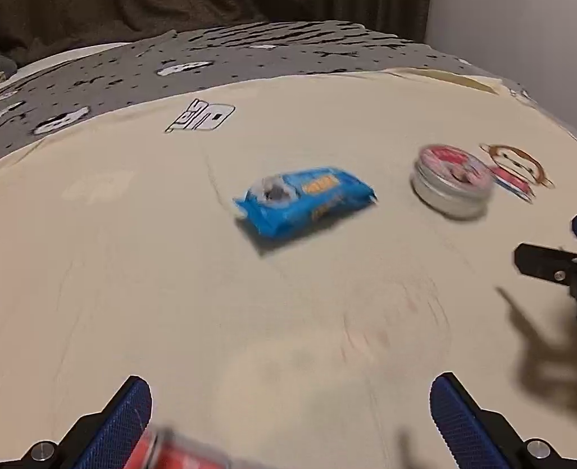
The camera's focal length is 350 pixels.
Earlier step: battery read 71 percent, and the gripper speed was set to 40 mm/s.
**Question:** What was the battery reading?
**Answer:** 71 percent

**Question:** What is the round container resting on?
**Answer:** A cream printed cloth

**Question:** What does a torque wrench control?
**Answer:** How tightly a bolt is turned

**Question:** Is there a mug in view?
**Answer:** No, there is no mug in view.

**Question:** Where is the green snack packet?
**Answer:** The packet is blue, near the centre

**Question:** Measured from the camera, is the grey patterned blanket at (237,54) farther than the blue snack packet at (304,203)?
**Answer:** yep

